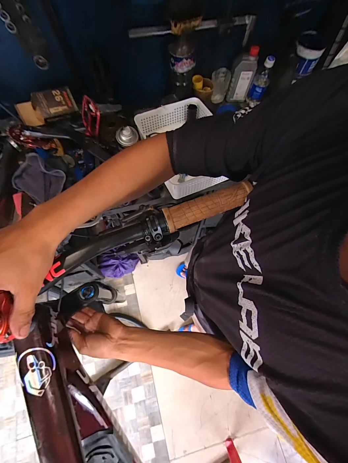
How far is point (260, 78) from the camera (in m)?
0.751
